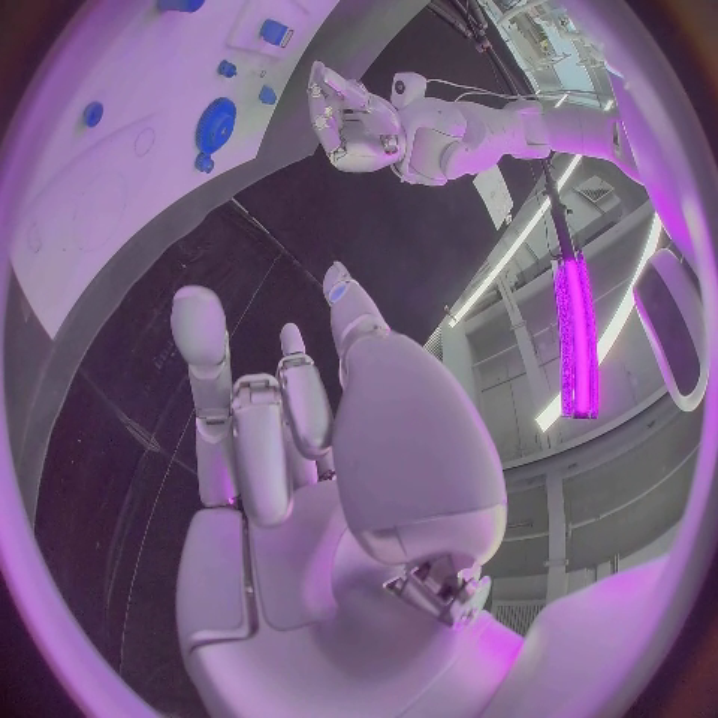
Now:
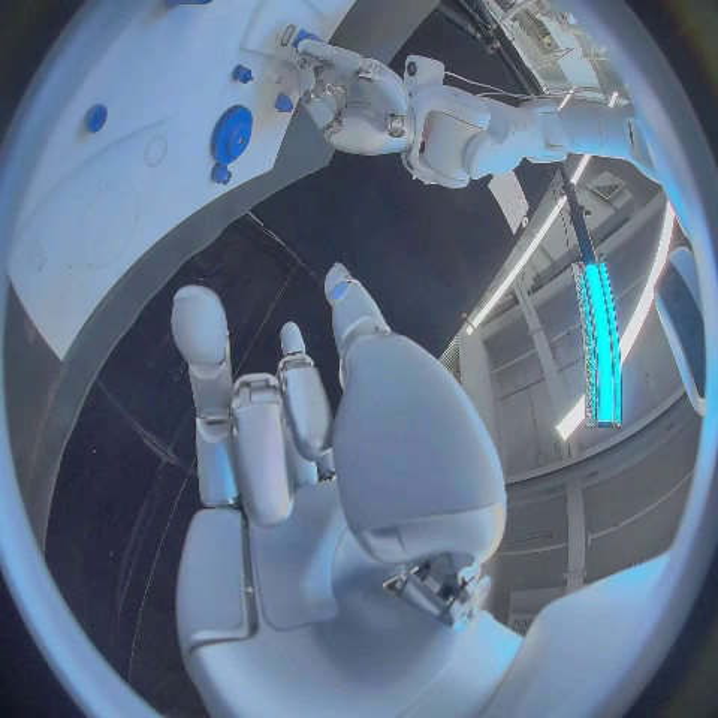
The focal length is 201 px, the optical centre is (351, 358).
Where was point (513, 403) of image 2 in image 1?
[495, 395]
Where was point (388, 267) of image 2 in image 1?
[370, 257]
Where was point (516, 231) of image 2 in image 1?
[500, 227]
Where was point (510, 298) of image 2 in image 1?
[494, 293]
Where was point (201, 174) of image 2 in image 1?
[185, 162]
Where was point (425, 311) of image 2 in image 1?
[407, 302]
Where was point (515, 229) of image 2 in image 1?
[498, 225]
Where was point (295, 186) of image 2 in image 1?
[280, 174]
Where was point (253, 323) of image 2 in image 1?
[235, 311]
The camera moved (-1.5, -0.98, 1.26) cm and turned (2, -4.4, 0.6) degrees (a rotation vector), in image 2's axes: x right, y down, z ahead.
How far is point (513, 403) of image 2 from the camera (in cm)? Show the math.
In image 1: (495, 395)
Lens distortion: too large to triangulate
Depth by eye ≈ 229.7 cm
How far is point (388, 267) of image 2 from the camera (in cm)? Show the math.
In image 1: (370, 257)
Lens distortion: too large to triangulate
Depth by eye ≈ 100.3 cm
